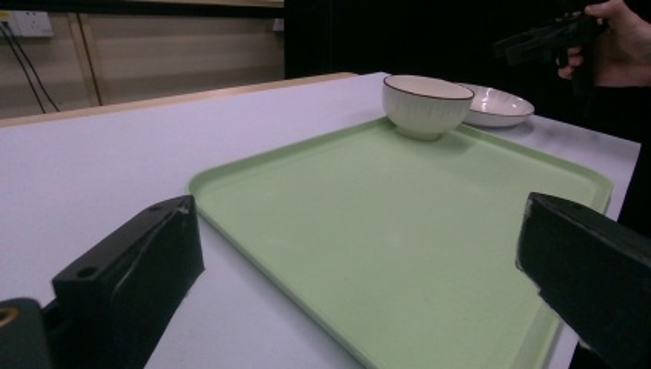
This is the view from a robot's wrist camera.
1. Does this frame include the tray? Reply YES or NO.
YES
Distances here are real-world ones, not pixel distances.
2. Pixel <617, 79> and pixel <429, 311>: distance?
The estimated distance from pixel <429, 311> to pixel <617, 79> is 46.2 centimeters.
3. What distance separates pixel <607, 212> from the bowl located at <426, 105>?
From pixel <607, 212> to the bowl located at <426, 105> it is 20.8 centimeters.
